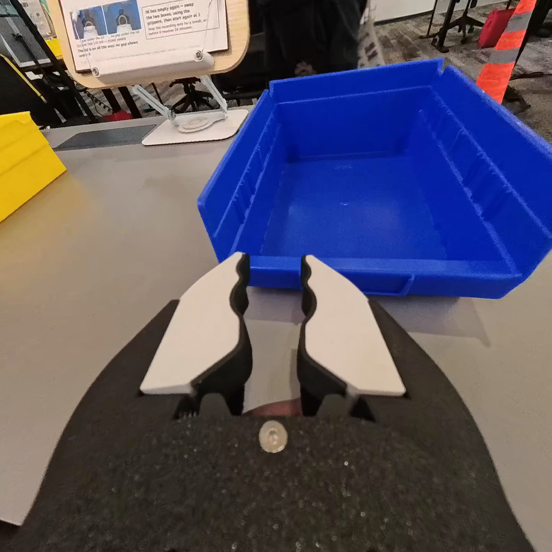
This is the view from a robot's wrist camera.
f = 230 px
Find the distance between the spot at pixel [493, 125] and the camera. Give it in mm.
181
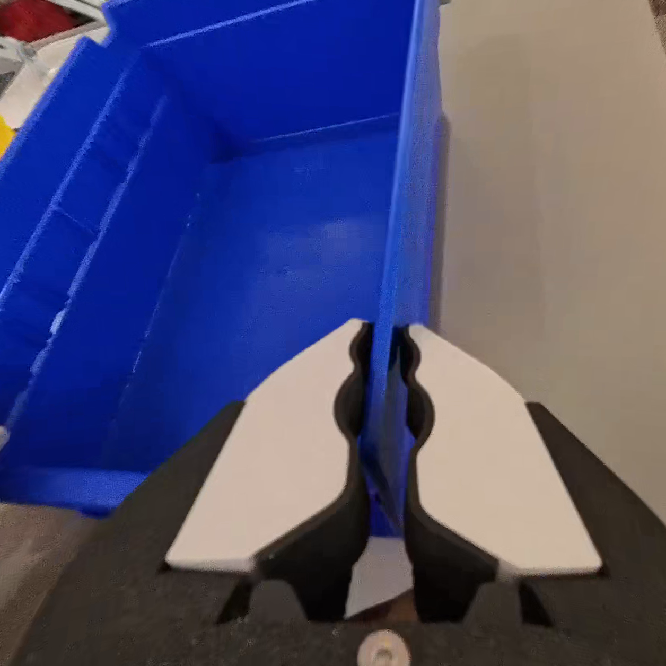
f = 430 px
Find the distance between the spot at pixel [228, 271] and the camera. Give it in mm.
298
